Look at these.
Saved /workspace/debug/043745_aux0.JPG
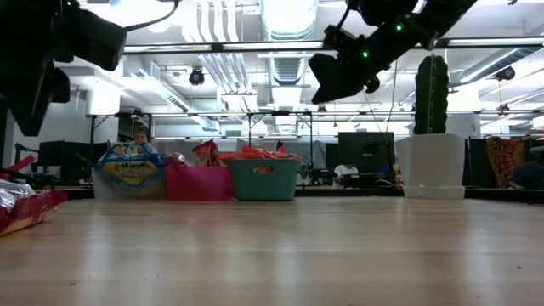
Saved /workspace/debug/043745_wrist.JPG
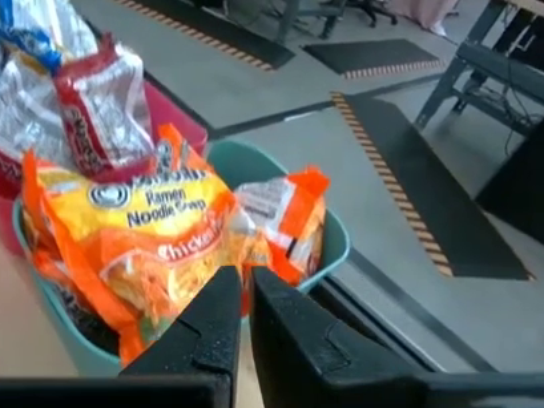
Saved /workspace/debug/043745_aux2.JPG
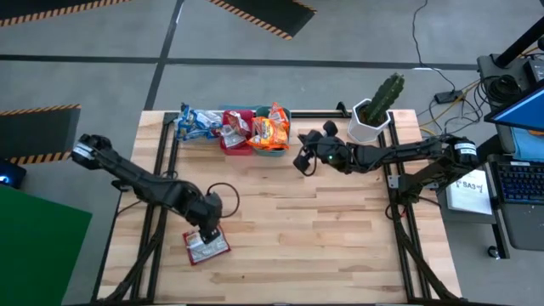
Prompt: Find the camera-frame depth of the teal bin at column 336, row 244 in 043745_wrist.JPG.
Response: 0.325 m

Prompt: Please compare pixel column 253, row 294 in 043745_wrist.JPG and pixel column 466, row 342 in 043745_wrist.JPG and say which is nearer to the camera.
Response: Pixel column 253, row 294 in 043745_wrist.JPG

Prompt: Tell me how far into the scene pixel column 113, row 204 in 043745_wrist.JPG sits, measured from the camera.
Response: 0.233 m

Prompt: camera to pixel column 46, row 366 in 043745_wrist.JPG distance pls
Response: 0.255 m

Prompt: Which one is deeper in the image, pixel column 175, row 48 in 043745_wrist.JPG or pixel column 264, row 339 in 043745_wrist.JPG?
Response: Pixel column 175, row 48 in 043745_wrist.JPG

